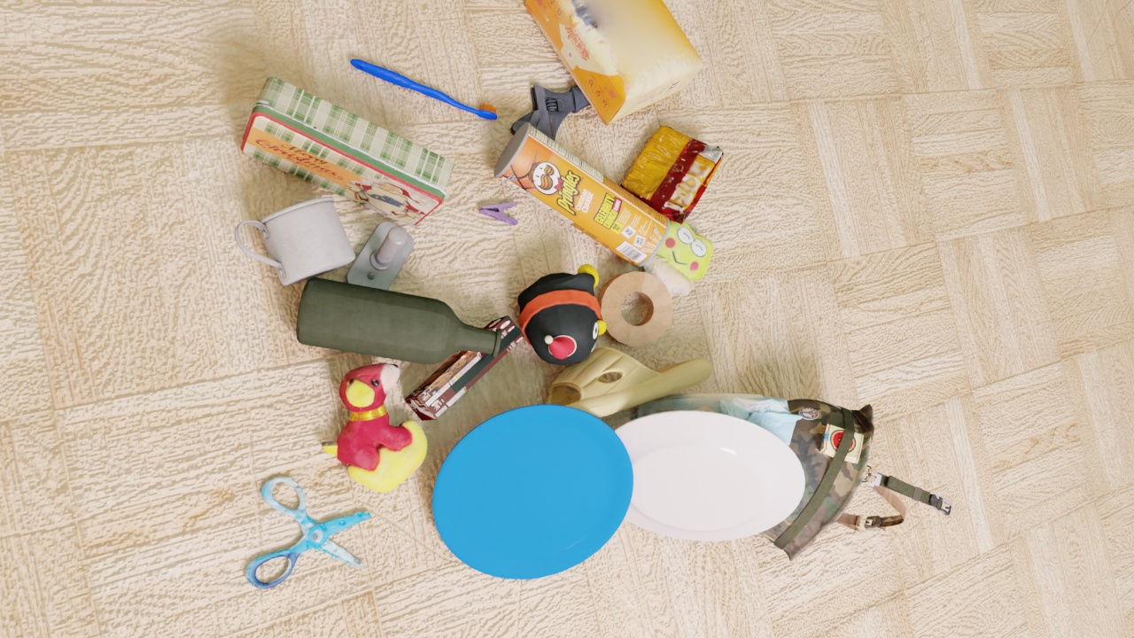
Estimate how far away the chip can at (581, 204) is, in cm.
99.9
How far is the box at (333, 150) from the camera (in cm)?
85.4
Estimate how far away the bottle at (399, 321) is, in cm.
85.6
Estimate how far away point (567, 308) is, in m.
0.893
